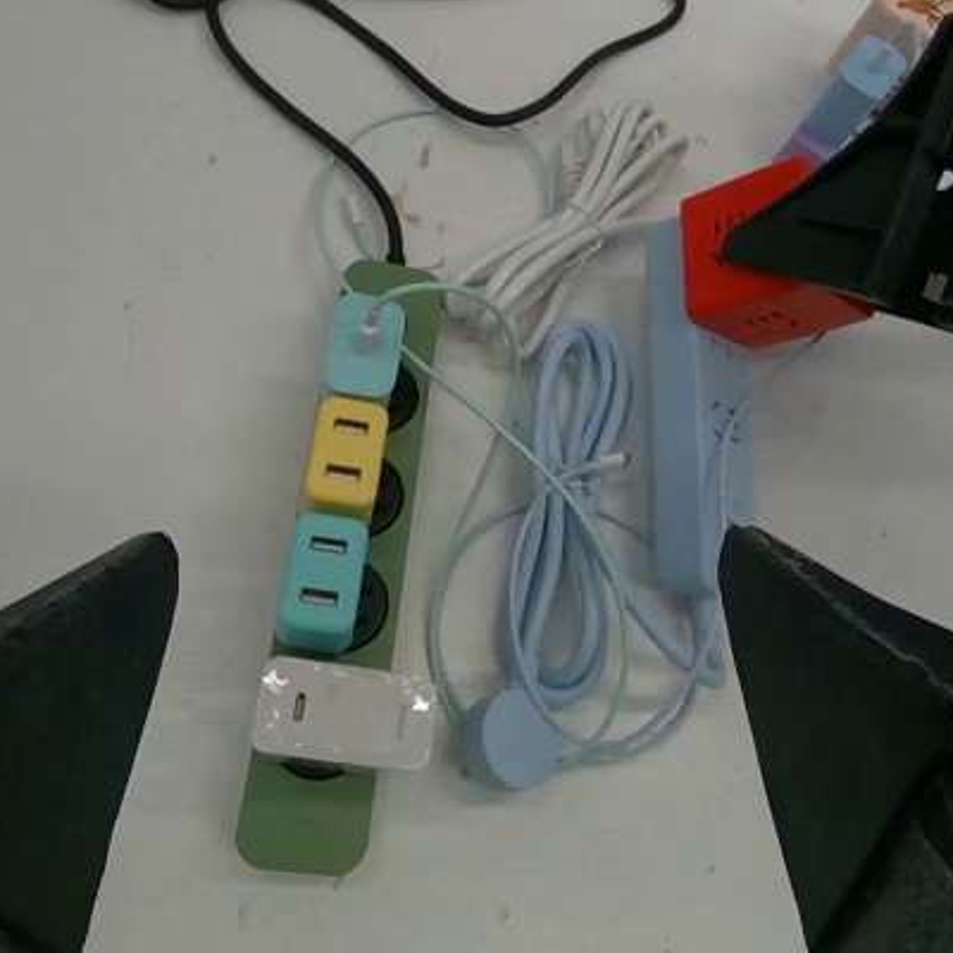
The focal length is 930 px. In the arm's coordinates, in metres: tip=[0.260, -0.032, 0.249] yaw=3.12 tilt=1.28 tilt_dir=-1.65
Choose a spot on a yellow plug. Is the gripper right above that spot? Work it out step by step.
Yellow plug: at (351, 427)
Spot straight below the gripper: (377, 678)
Error right in the image ≈ -0.013 m
Error up in the image ≈ 0.090 m
Image right, in the arm's axes = (cos(yaw), sin(yaw)) = (cos(3.12), sin(3.12)) = (-1.000, 0.022)
Image up, in the arm's axes = (-sin(yaw), cos(yaw)) = (-0.022, -1.000)
Move = error right · image right + error up · image up = -0.013 · (-1.000, 0.022) + 0.090 · (-0.022, -1.000) = (0.011, -0.090) m
Target = tip + move = (0.260, -0.032) + (0.011, -0.090) = (0.271, -0.122) m
Length of the move = √(0.011² + (-0.090)²) = 0.091 m
Lined up (within 0.02 m)? 0.091 ≥ 0.02, so no
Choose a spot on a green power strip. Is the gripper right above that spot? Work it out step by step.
Green power strip: at (299, 823)
Spot straight below the gripper: (377, 678)
Error right in the image ≈ -0.021 m
Error up in the image ≈ -0.041 m
Image right, in the arm's axes = (cos(yaw), sin(yaw)) = (cos(3.12), sin(3.12)) = (-1.000, 0.022)
Image up, in the arm's axes = (-sin(yaw), cos(yaw)) = (-0.022, -1.000)
Move = error right · image right + error up · image up = -0.021 · (-1.000, 0.022) + (-0.041) · (-0.022, -1.000) = (0.022, 0.041) m
Target = tip + move = (0.260, -0.032) + (0.022, 0.041) = (0.282, 0.009) m
Length of the move = √(0.022² + 0.041²) = 0.047 m
Lined up (within 0.02 m)? 0.047 ≥ 0.02, so no
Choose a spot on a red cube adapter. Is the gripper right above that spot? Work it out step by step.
Red cube adapter: at (754, 308)
Spot straight below the gripper: (377, 678)
Error right in the image ≈ 0.149 m
Error up in the image ≈ 0.152 m
Image right, in the arm's axes = (cos(yaw), sin(yaw)) = (cos(3.12), sin(3.12)) = (-1.000, 0.022)
Image up, in the arm's axes = (-sin(yaw), cos(yaw)) = (-0.022, -1.000)
Move = error right · image right + error up · image up = 0.149 · (-1.000, 0.022) + 0.152 · (-0.022, -1.000) = (-0.152, -0.149) m
Target = tip + move = (0.260, -0.032) + (-0.152, -0.149) = (0.108, -0.181) m
Length of the move = √((-0.152)² + (-0.149)²) = 0.213 m
Lined up (within 0.02 m)? 0.213 ≥ 0.02, so no
